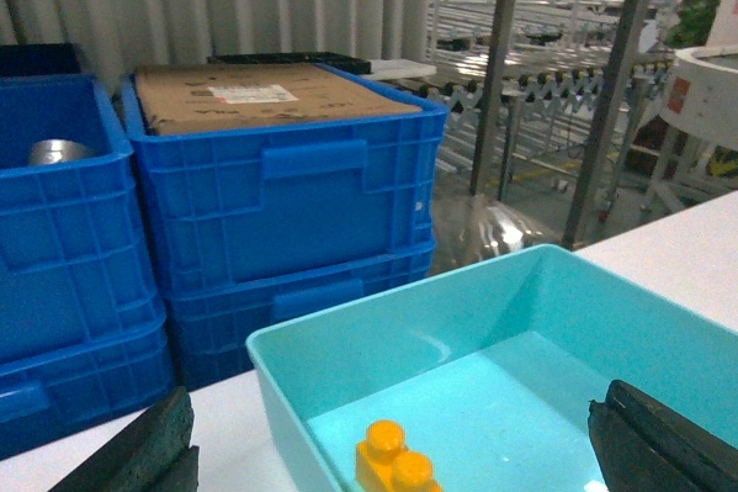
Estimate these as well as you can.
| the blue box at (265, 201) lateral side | Left. |
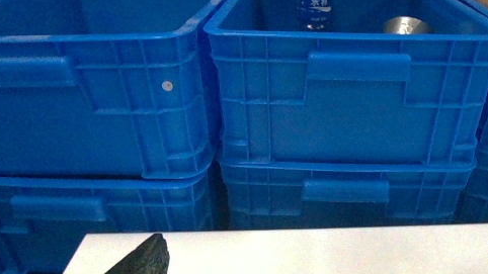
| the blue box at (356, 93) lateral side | Right. |
